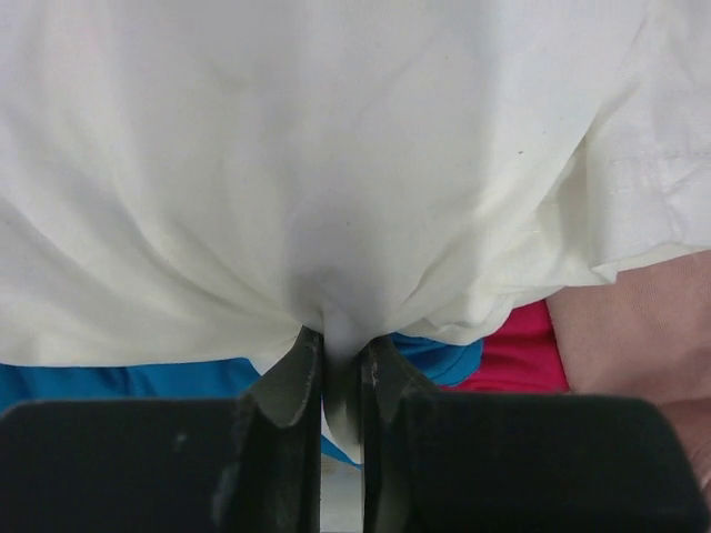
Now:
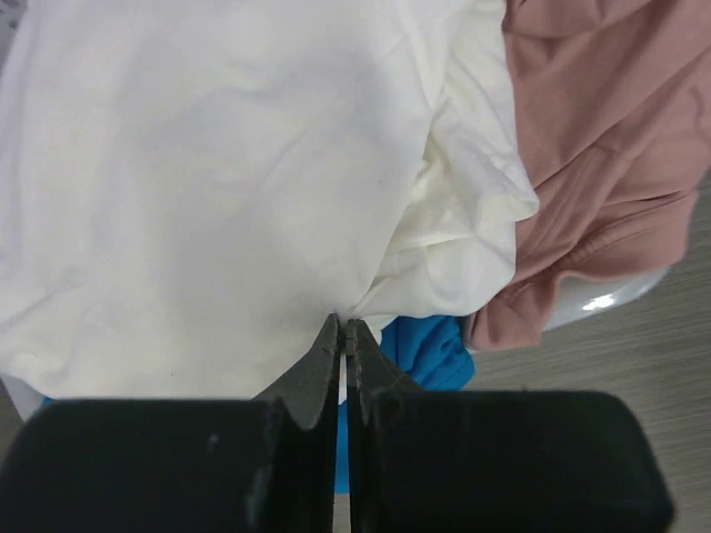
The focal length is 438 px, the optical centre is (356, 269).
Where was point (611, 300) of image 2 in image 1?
out of view
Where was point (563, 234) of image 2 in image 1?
out of view
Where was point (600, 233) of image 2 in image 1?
out of view
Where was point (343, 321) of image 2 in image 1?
moved
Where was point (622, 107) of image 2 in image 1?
out of view
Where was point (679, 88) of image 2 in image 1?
out of view
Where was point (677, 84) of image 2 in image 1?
out of view
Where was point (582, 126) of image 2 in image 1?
out of view
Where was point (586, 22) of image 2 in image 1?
out of view
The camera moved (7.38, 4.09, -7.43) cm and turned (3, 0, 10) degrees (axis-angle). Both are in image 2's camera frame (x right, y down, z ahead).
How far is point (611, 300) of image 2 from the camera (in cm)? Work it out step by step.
Match in image 1: out of view, so can't triangulate
Depth by eye ≈ 20.1 cm
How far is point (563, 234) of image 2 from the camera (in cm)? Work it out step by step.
Match in image 1: out of view, so can't triangulate
Depth by eye ≈ 20.9 cm
